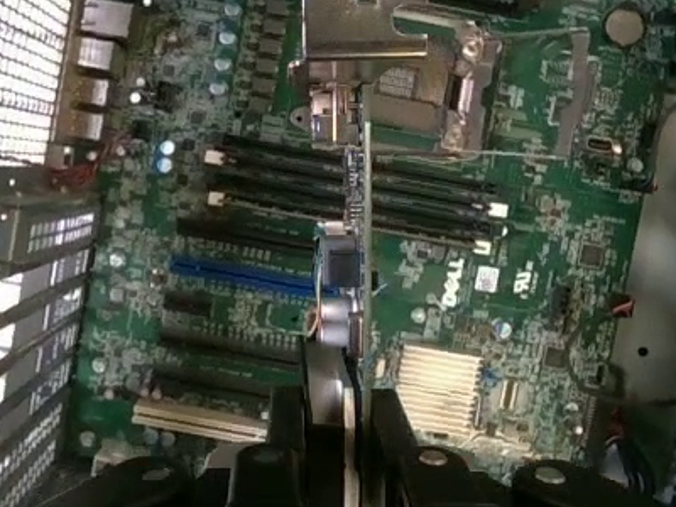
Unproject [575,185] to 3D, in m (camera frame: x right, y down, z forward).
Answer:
(0.125, -0.037, 0.361)

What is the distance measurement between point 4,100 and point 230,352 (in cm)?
17.3

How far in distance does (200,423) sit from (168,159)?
140mm

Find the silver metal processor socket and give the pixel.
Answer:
(396, 70)

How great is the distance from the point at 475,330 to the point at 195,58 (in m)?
0.208

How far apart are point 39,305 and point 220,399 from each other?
0.116m

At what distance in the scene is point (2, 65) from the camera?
0.232 m

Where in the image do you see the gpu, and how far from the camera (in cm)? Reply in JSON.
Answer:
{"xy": [340, 288], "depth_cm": 14.9}

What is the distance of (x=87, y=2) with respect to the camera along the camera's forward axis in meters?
0.304

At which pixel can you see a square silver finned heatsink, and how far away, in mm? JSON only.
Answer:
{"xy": [447, 389], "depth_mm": 366}

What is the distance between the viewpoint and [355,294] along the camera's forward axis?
14.9 centimetres

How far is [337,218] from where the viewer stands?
35.0cm

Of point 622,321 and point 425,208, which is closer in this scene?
point 425,208

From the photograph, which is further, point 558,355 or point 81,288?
point 558,355

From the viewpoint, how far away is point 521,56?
0.351m

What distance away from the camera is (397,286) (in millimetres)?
361

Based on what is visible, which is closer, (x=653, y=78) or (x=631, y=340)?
(x=653, y=78)

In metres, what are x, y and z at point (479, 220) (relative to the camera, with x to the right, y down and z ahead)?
(0.073, -0.018, 0.353)

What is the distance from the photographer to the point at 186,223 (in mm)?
346

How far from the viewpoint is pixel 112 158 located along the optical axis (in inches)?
13.46
